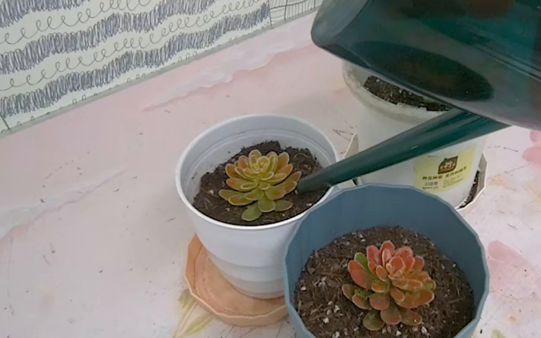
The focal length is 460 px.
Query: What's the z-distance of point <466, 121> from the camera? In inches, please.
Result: 10.5 in
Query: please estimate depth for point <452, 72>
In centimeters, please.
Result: 21.8 cm
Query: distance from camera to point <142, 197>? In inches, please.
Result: 22.1 in
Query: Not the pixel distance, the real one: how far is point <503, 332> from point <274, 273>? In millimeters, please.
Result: 208 mm
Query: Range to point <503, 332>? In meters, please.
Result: 0.379 m
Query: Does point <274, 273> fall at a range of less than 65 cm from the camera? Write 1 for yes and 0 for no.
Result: 1
